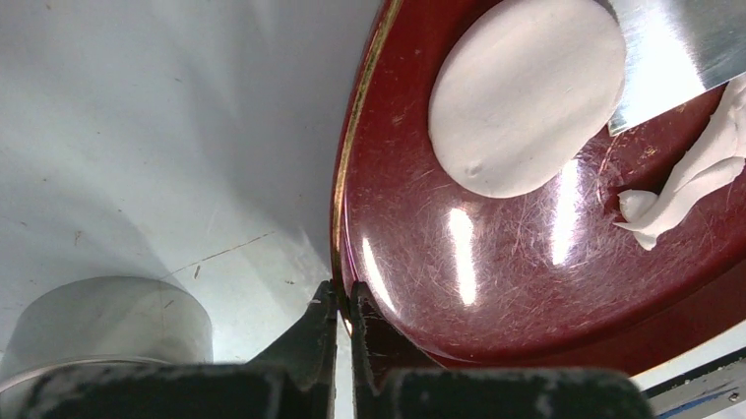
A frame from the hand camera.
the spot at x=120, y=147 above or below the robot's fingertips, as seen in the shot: Above.
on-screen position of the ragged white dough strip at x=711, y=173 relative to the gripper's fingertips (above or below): Above.
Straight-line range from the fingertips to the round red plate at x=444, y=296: 59 mm.
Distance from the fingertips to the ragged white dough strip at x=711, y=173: 163 mm.
